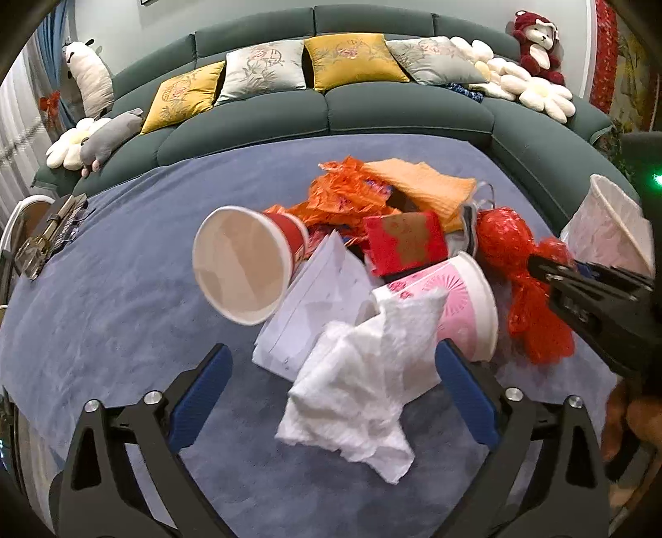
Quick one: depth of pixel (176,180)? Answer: 0.405 metres.
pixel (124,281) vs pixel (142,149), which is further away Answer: Pixel (142,149).
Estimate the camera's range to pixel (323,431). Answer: 0.119 metres.
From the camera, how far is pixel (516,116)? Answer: 0.722 metres.
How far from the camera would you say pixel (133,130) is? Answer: 0.883 metres.
